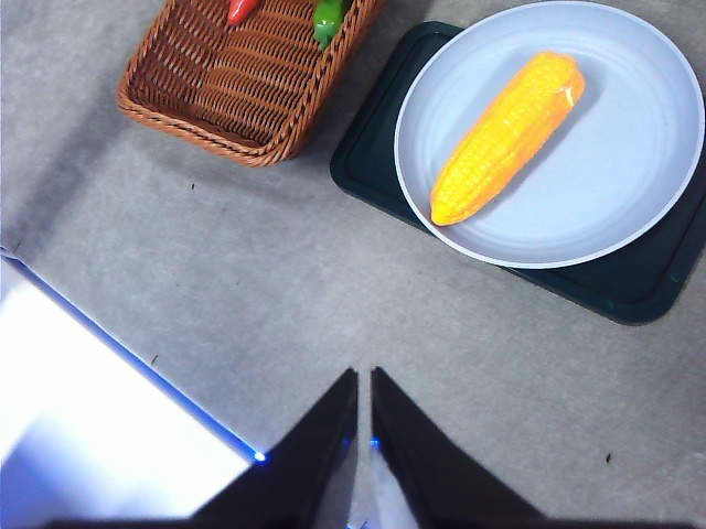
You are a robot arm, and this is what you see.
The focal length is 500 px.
From the viewpoint of this photo, the point at (53, 34) is fifty-nine centimetres away.
The camera is separated from the point at (632, 53) by thirty-five centimetres.
The image puts the point at (162, 97) at a depth of forty-six centimetres.
